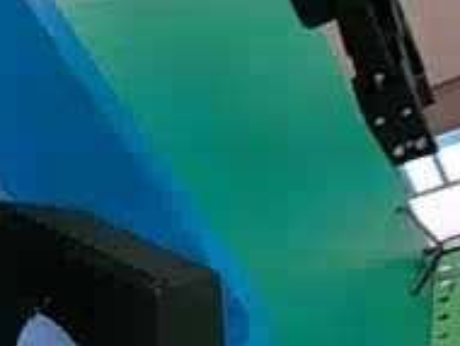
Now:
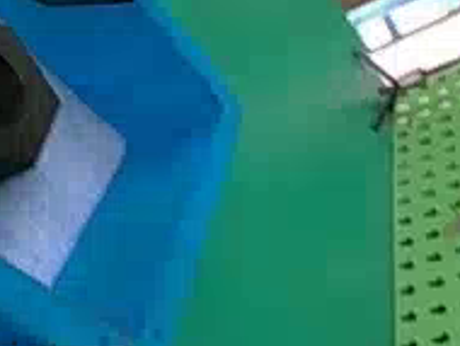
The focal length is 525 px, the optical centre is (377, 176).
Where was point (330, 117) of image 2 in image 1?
[369, 284]
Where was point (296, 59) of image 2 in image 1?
[340, 222]
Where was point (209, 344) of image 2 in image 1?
out of view
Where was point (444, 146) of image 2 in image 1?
out of view
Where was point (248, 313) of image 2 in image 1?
out of view
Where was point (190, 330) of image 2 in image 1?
out of view
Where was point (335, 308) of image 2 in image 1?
out of view
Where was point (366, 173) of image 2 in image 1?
[401, 345]
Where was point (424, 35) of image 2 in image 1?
out of view
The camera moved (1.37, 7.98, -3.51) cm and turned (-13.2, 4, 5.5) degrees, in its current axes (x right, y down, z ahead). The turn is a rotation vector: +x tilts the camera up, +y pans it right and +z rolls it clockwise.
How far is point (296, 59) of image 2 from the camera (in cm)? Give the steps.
Match in image 1: (340, 222)
Lens distortion: small
With the camera's turn undone = (340, 222) rotated by (13.2, -4, -5.5) degrees = (301, 106)
Parallax in y = 106 - 59 = 47 px
Pixels from centre = 106 - 176 = -70 px
Depth = (focal length * move down - pixels from centre * move ahead) / parallax = (525 * 7.98 - (-70) * (-3.51)) / 47 = (4189.5 - 245.7) / 47 = 3943.8 / 47 = 83.9 cm
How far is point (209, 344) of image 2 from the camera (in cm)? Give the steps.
Match in image 1: out of view, so can't triangulate
Depth ~ 44.0 cm
